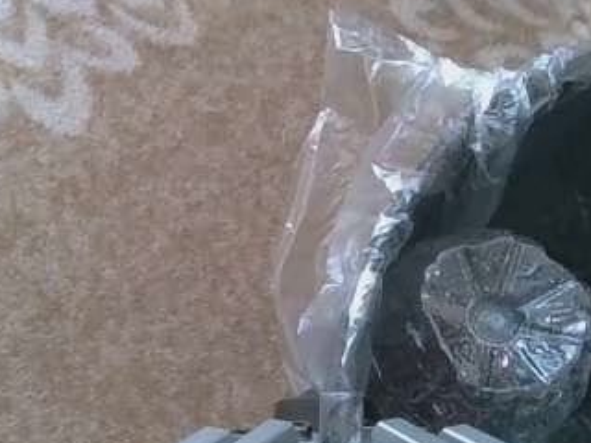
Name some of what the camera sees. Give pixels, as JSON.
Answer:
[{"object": "crinkled clear plastic bag", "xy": [375, 187]}]

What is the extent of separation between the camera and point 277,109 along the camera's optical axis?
19.41 inches

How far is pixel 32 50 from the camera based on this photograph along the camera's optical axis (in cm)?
46.2

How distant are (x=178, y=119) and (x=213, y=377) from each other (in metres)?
0.167

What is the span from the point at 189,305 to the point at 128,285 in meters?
0.038

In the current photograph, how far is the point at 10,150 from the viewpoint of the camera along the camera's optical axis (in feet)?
1.431

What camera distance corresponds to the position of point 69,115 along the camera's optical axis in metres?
0.453

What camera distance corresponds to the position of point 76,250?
42.6cm

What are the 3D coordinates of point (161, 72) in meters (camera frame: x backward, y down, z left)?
(-0.480, -0.097, 0.088)

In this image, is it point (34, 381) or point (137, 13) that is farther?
point (137, 13)

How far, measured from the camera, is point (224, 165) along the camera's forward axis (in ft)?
1.538

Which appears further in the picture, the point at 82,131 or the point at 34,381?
the point at 82,131

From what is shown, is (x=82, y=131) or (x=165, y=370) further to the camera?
(x=82, y=131)

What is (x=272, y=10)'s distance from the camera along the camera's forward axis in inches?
20.44

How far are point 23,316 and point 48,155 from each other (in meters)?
0.100

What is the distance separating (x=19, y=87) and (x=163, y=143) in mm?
95

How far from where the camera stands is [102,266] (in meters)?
0.426

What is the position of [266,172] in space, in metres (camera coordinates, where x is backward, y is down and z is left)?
(-0.474, -0.031, 0.018)
